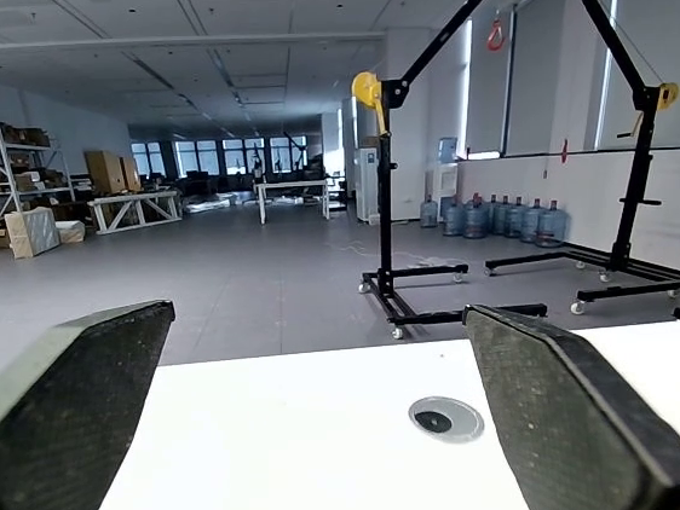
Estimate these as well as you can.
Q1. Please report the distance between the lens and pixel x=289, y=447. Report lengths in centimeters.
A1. 27.4 centimeters

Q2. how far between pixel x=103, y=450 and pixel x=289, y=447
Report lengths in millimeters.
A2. 241 millimeters

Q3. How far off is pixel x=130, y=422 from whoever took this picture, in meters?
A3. 0.072 meters

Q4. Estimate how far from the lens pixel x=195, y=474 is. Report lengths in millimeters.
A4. 252 millimeters

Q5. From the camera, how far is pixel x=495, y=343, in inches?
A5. 3.2 inches

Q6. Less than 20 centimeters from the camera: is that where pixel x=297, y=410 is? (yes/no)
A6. no

